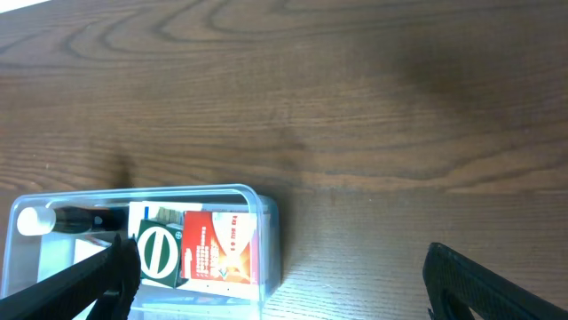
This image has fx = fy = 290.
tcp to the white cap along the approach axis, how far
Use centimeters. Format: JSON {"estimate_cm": 17.5}
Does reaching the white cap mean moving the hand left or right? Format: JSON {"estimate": "left"}
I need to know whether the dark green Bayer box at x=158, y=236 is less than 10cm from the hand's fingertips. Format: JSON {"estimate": false}
